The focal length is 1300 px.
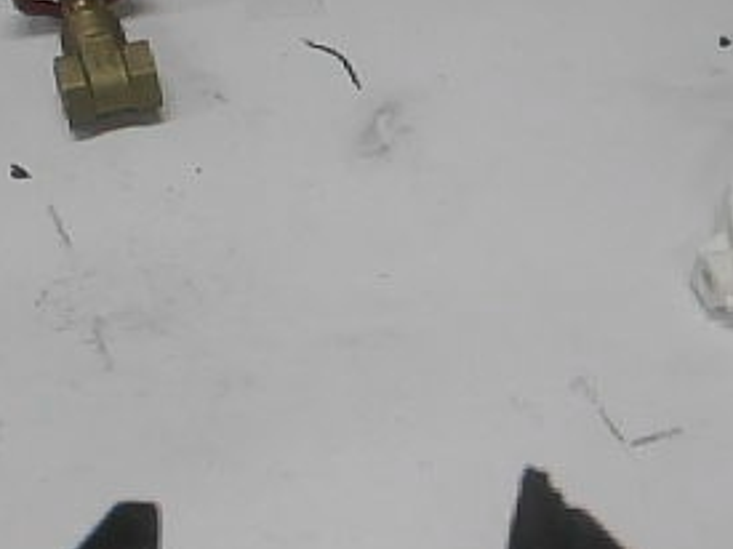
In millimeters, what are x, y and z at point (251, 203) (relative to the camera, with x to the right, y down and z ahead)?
(-39, -24, 445)

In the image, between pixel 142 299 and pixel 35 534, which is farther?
pixel 142 299

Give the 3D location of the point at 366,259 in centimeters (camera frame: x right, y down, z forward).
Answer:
(0.0, -0.5, 43.1)

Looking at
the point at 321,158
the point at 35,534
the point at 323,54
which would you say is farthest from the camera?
the point at 323,54

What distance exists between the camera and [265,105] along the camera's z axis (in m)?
0.476

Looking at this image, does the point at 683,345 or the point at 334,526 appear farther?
the point at 683,345

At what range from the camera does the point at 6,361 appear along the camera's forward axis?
15.71 inches

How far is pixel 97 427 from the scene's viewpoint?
1.264 feet

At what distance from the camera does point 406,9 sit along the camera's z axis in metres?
0.514

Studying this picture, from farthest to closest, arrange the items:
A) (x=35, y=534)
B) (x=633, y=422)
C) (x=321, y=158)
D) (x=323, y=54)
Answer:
(x=323, y=54) > (x=321, y=158) > (x=633, y=422) > (x=35, y=534)

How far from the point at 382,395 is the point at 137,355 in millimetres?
77

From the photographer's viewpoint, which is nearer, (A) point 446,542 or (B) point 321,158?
(A) point 446,542

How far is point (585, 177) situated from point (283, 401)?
14.1 centimetres

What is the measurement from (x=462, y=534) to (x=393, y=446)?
3.4 centimetres

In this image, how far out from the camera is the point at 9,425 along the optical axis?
384mm

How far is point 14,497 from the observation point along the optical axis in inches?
14.53

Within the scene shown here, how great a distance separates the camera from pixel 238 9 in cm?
50.9

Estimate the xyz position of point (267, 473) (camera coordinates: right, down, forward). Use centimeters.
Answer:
(-2.9, 5.8, 37.8)

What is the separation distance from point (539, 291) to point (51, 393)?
0.517ft

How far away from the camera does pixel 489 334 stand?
41.3 cm

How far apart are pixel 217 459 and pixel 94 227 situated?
0.101m

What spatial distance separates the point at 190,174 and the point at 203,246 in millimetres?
34

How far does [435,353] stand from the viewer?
1.336 ft
